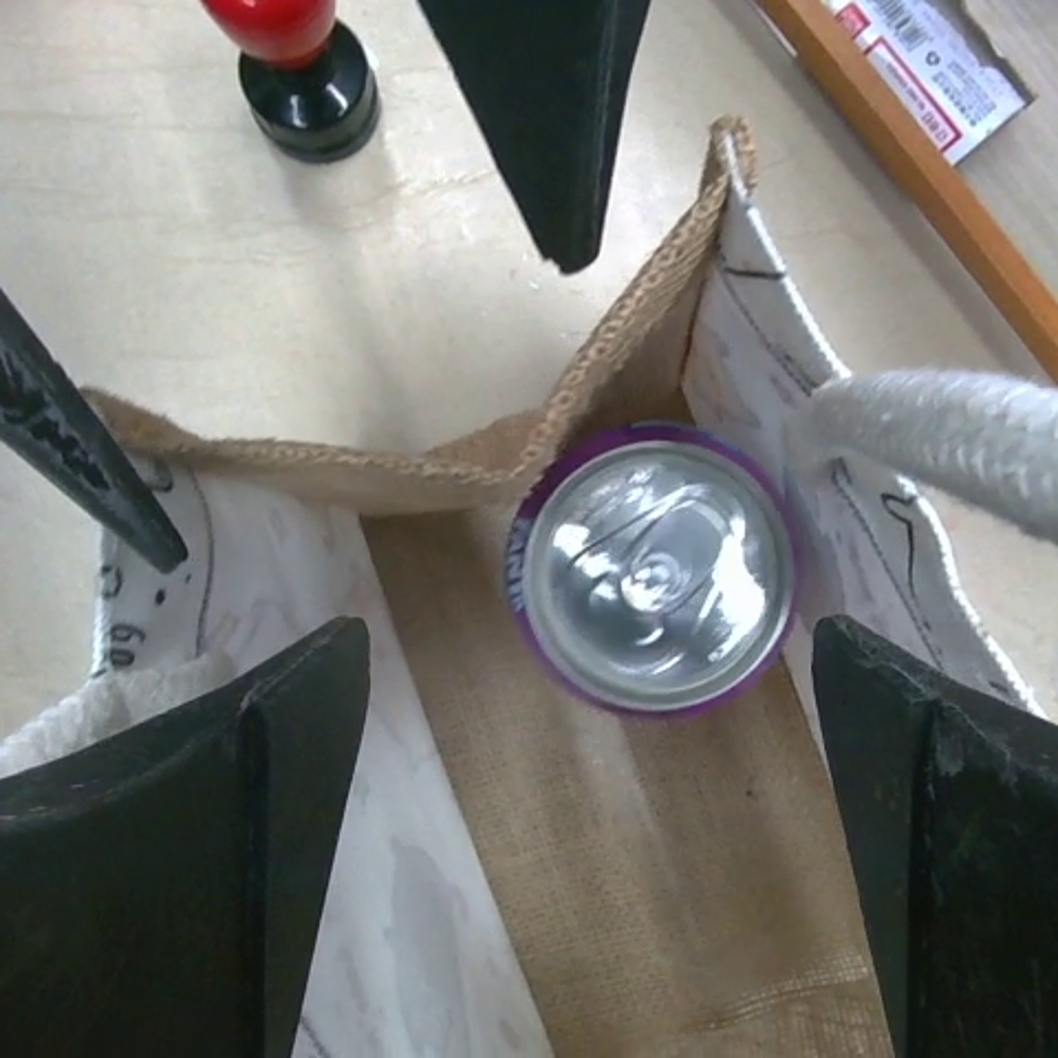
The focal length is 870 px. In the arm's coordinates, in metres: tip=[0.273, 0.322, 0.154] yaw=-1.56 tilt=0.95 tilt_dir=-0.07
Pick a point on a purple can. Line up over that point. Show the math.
Purple can: at (653, 560)
Spot straight below the gripper: (576, 626)
Error right in the picture ≈ 0.015 m
Error up in the picture ≈ 0.014 m
Picture right, in the arm's axes = (cos(yaw), sin(yaw)) = (cos(-1.56), sin(-1.56)) = (0.011, -1.000)
Picture up, in the arm's axes = (-sin(yaw), cos(yaw)) = (1.000, 0.011)
Move = error right × picture right + error up × picture up = 0.015 × (0.011, -1.000) + 0.014 × (1.000, 0.011) = (0.014, -0.015) m
Target = tip + move = (0.273, 0.322) + (0.014, -0.015) = (0.287, 0.307) m
Distance to move = √(0.014² + (-0.015)²) = 0.021 m
Already lined up (within 0.02 m)? 0.021 ≥ 0.02, so no
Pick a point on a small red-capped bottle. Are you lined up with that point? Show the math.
Small red-capped bottle: at (305, 67)
Spot straight below the gripper: (576, 626)
Error right in the picture ≈ -0.074 m
Error up in the picture ≈ 0.162 m
Picture right, in the arm's axes = (cos(yaw), sin(yaw)) = (cos(-1.56), sin(-1.56)) = (0.011, -1.000)
Picture up, in the arm's axes = (-sin(yaw), cos(yaw)) = (1.000, 0.011)
Move = error right × picture right + error up × picture up = -0.074 × (0.011, -1.000) + 0.162 × (1.000, 0.011) = (0.161, 0.076) m
Target = tip + move = (0.273, 0.322) + (0.161, 0.076) = (0.434, 0.398) m
Distance to move = √(0.161² + 0.076²) = 0.178 m
Lined up (within 0.02 m)? 0.178 ≥ 0.02, so no
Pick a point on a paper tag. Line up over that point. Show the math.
Paper tag: at (957, 93)
Spot straight below the gripper: (576, 626)
Error right in the picture ≈ 0.135 m
Error up in the picture ≈ 0.173 m
Picture right, in the arm's axes = (cos(yaw), sin(yaw)) = (cos(-1.56), sin(-1.56)) = (0.011, -1.000)
Picture up, in the arm's axes = (-sin(yaw), cos(yaw)) = (1.000, 0.011)
Move = error right × picture right + error up × picture up = 0.135 × (0.011, -1.000) + 0.173 × (1.000, 0.011) = (0.174, -0.133) m
Target = tip + move = (0.273, 0.322) + (0.174, -0.133) = (0.447, 0.189) m
Distance to move = √(0.174² + (-0.133)²) = 0.219 m
Already lined up (within 0.02 m)? 0.219 ≥ 0.02, so no
